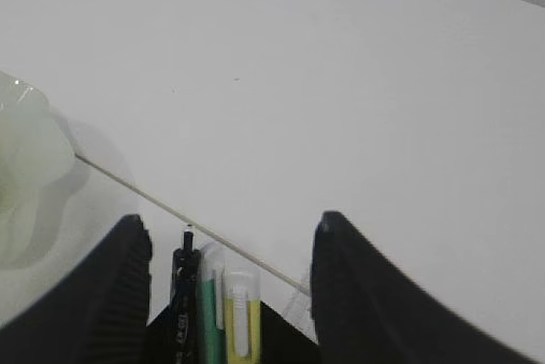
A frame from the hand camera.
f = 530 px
Looking through the wrist camera, the vertical separation between the gripper's forward line and the black pen near x=183, y=309 is 85 mm down.
Relative to my fingers, the black pen near x=183, y=309 is on my left.
Projected onto the approach axis, the distance from the fingertips to the black pen near x=183, y=309 comes to 62 mm.
